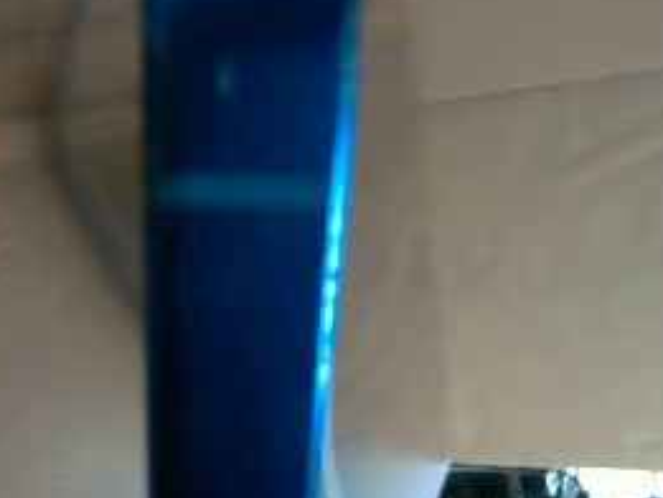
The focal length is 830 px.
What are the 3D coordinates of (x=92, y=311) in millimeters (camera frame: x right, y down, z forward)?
(-97, 25, 324)

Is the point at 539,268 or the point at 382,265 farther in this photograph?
the point at 539,268

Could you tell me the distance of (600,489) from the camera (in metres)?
2.508

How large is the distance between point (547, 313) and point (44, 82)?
69.9 cm

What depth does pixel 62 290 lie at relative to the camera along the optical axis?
307mm

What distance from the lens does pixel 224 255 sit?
0.052 metres

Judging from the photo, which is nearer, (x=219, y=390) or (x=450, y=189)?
(x=219, y=390)

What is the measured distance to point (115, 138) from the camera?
13.88 inches

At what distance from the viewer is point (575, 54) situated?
816 millimetres

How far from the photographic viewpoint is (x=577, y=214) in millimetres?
863

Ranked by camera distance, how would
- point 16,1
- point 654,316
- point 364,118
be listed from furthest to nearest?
point 654,316
point 364,118
point 16,1

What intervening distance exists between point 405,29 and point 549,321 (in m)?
0.340

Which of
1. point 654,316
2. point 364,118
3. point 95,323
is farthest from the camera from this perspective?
point 654,316

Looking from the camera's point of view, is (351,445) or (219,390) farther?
(351,445)

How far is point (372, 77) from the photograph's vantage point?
0.751 meters

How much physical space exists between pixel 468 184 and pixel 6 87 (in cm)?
66.2

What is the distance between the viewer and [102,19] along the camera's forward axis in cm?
35.3

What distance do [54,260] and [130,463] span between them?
9.6cm

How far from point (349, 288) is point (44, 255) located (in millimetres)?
367

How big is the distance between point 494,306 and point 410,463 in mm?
221

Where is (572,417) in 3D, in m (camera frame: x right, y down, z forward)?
(0.261, 0.187, 0.935)

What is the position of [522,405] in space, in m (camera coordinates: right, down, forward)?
(0.210, 0.177, 0.953)

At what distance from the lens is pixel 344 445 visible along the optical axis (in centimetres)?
60.5
